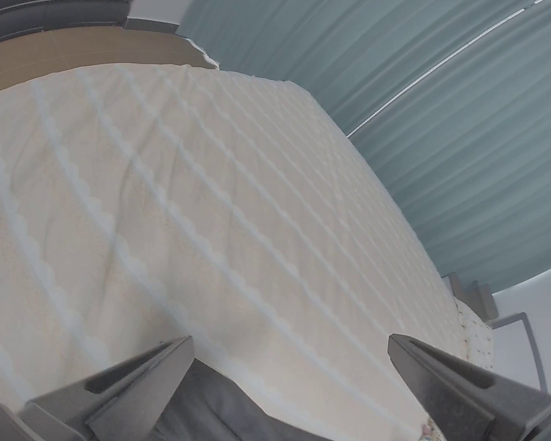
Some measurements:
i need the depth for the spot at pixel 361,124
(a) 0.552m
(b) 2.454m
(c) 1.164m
(c) 1.164m
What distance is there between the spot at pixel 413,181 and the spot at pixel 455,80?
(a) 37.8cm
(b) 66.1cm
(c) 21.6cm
(b) 66.1cm
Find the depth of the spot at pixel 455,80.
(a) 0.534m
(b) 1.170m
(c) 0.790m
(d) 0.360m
(c) 0.790m
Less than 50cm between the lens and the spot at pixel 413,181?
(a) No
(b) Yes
(a) No
